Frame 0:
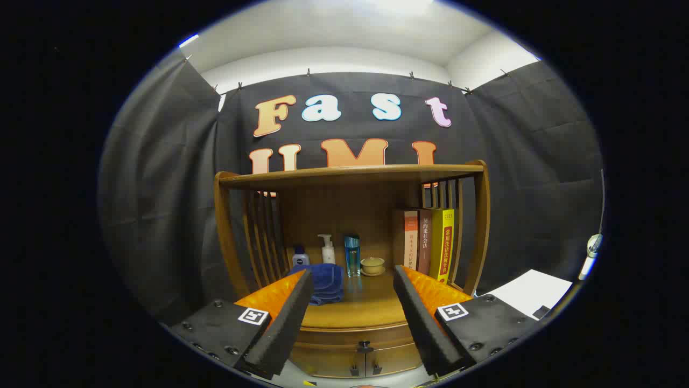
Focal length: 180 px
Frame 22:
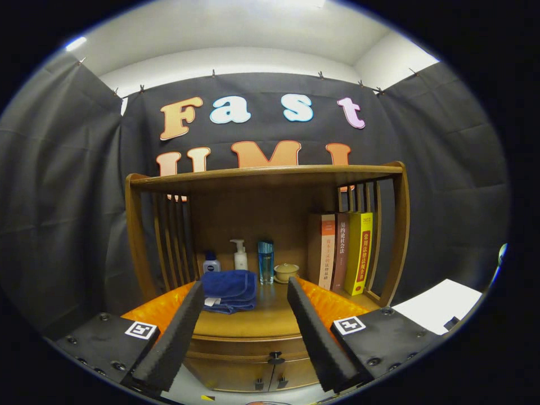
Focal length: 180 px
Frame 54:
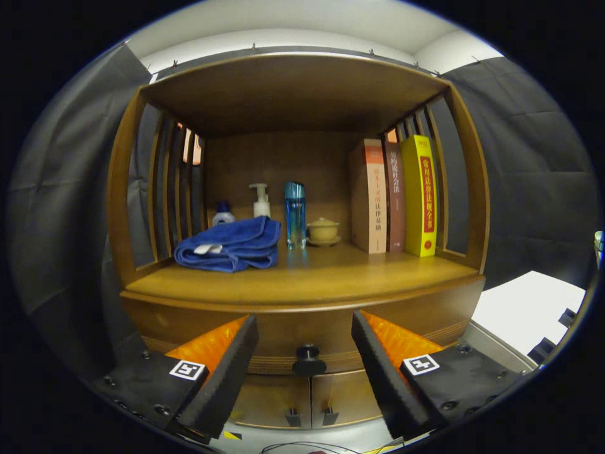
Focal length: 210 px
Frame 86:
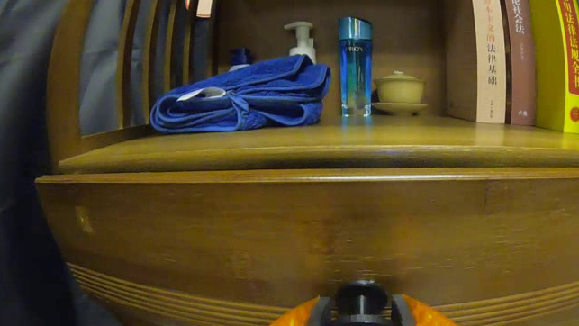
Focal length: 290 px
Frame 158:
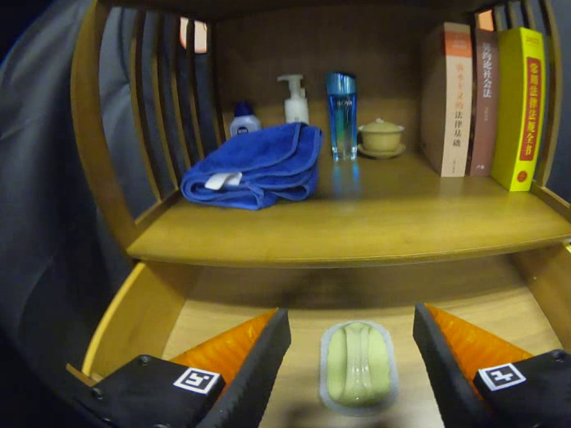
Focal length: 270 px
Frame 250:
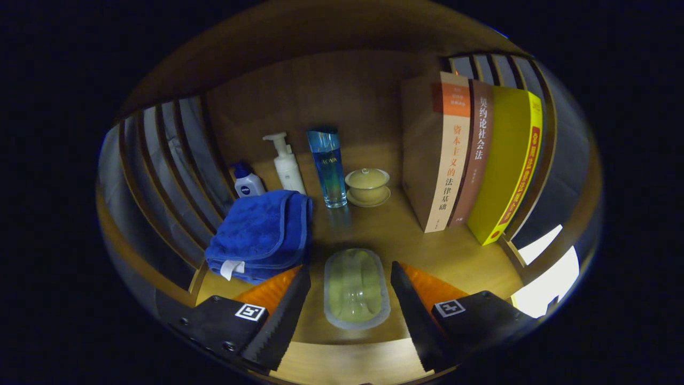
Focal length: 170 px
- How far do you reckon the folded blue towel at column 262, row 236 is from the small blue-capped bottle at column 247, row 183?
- 0.178 meters
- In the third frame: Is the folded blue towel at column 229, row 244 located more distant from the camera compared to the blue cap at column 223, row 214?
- No
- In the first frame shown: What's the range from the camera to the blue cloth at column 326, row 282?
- 0.445 meters
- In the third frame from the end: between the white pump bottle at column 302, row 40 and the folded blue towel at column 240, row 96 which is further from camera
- The white pump bottle
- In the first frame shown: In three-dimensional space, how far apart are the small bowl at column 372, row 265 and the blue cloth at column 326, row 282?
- 0.190 meters
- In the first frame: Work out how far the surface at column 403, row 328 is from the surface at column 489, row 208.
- 0.364 meters
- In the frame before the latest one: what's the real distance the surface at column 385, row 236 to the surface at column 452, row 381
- 0.194 meters
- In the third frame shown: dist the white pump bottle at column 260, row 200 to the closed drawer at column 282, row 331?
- 0.400 meters
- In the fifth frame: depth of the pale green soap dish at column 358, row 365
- 0.216 meters
